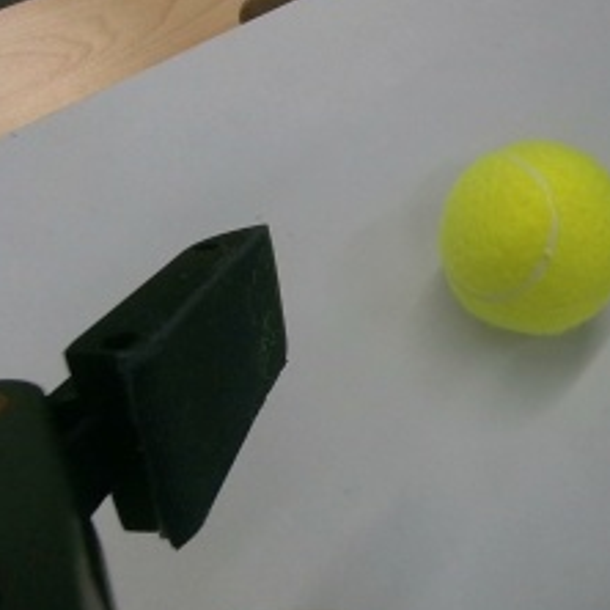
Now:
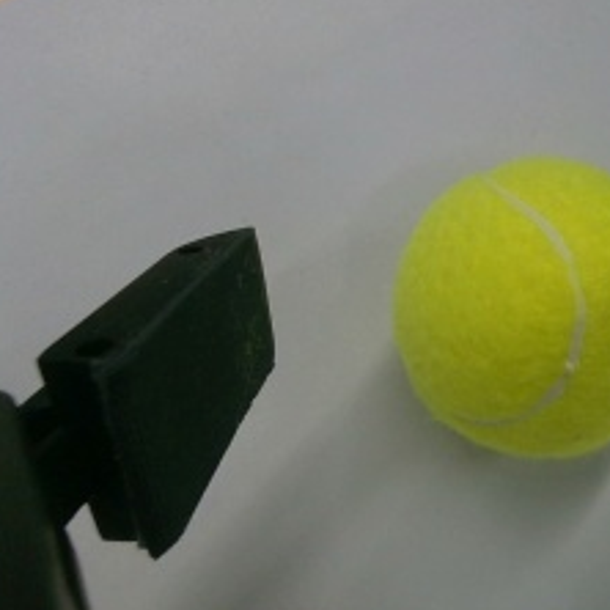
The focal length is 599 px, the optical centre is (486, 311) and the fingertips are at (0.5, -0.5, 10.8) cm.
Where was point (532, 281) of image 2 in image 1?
[526, 201]
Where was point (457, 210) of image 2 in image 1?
[481, 167]
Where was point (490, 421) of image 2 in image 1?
[501, 295]
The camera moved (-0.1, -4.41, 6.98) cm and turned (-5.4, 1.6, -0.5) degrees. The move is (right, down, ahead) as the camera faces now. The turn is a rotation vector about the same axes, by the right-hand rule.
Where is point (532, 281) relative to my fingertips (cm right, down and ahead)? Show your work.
In image 1: (526, 201)
Lens distortion: small
With the camera's turn undone = (526, 201) rotated by (5.4, -1.6, 0.5) degrees = (511, 142)
Disparity in y = 142 - 281 = -139 px
Pixels from centre = 142 - 311 = -169 px
Depth = (focal length × move down - pixels from centre × move ahead) / disparity = (599 × (-4.41) - (-169) × 6.98) / (-139) = (-2641.59 - (-1179.62)) / (-139) = -1461.97 / (-139) = 10.5 cm
Right of the camera = (x - centre x) × depth / focal length = (532 - 486) × 10.5 / 599 = 0.8 cm
Down from the camera = (y - centre y) × depth / focal length = (281 - 311) × 10.5 / 599 = -0.5 cm
From the fingertips = (right, down, depth) - fingertips = (0.8, -0.5, 10.5) - (0.5, -0.5, 10.8) = (0.3, 0.0, -0.3) cm
If I closed now, would that point be between the fingertips? yes
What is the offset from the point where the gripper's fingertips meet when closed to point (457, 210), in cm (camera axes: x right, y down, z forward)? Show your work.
In image 1: (481, 167)
Lens distortion: small
With the camera's turn undone = (481, 167) rotated by (5.4, -1.6, 0.5) degrees = (465, 105)
Disparity in y = 105 - 210 = -105 px
Pixels from centre = 105 - 311 = -206 px
Depth = (focal length × move down - pixels from centre × move ahead) / disparity = (599 × (-4.41) - (-206) × 6.98) / (-105) = (-2641.59 - (-1437.88)) / (-105) = -1203.71 / (-105) = 11.5 cm
Right of the camera = (x - centre x) × depth / focal length = (457 - 486) × 11.5 / 599 = -0.6 cm
Down from the camera = (y - centre y) × depth / focal length = (210 - 311) × 11.5 / 599 = -1.9 cm
From the fingertips = (right, down, depth) - fingertips = (-0.6, -1.9, 11.5) - (0.5, -0.5, 10.8) = (-1.1, -1.4, 0.7) cm
If I closed now, would that point be between the fingertips? maybe
